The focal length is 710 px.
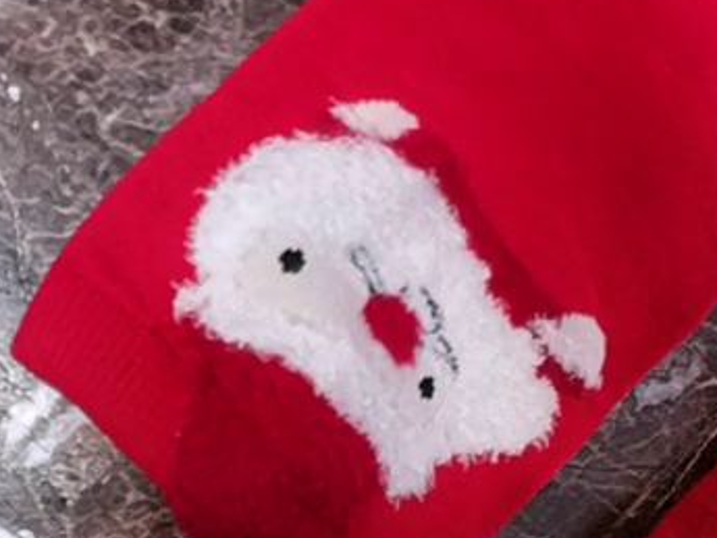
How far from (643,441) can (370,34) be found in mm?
83

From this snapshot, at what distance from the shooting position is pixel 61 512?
3.93 inches

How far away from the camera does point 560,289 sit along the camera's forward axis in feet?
0.346

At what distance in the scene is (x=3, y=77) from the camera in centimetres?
9.2

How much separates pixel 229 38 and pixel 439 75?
3.0 centimetres

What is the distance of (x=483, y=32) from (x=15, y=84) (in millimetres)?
68

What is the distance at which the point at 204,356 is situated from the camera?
0.094m

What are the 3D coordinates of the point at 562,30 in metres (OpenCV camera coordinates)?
(0.031, -0.036, 0.102)

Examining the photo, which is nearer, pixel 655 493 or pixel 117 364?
pixel 117 364

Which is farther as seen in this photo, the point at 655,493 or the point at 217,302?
the point at 655,493

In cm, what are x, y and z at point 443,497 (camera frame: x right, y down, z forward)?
(1.4, 3.5, 10.6)

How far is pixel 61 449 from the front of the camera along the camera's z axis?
0.099 m

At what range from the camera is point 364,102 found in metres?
0.098

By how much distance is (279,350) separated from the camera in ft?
0.306

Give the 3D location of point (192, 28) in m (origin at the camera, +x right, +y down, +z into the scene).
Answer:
(-0.023, -0.035, 0.097)

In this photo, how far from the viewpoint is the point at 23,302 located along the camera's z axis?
9.6 centimetres

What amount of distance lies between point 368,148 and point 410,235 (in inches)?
0.53

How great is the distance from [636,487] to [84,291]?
0.101 m

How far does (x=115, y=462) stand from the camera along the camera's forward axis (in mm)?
101

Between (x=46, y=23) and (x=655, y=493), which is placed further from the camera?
(x=655, y=493)
